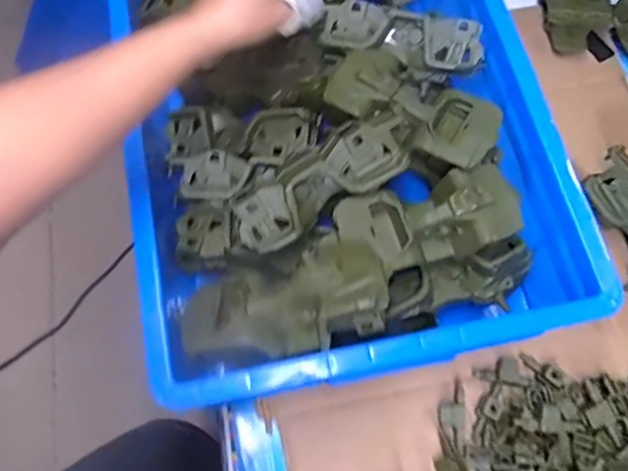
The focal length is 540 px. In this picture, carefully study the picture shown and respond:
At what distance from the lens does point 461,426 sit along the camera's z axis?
1.753 feet

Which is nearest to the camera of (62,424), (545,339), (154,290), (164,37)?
(164,37)

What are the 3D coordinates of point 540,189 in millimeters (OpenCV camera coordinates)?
(223, -45, 528)

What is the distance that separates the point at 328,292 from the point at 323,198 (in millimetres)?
129

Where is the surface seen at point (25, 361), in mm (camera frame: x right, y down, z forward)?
(-686, 299, 1268)

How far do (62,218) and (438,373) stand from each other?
1.106m

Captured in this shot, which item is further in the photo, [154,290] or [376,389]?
[376,389]

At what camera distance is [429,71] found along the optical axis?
0.576 metres

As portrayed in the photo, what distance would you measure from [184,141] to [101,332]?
86.5 cm

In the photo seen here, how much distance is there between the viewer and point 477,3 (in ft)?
1.917

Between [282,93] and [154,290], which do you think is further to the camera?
[282,93]

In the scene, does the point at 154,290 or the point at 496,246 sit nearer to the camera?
the point at 154,290

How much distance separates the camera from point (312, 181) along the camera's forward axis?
1.676ft

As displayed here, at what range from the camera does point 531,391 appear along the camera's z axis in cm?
55.0

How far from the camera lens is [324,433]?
562mm

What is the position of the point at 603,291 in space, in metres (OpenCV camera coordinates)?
(0.240, 0.047, 0.446)

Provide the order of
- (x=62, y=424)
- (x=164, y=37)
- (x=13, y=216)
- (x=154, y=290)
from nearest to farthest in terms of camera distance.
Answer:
1. (x=13, y=216)
2. (x=164, y=37)
3. (x=154, y=290)
4. (x=62, y=424)

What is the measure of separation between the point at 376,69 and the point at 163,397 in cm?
35.4

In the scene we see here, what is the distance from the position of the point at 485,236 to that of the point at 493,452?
0.216 metres

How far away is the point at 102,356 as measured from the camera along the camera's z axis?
4.250 feet

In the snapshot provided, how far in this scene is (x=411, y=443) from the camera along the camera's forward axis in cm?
55.6

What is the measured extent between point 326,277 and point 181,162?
21.6 cm

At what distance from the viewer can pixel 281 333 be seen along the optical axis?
1.466 ft
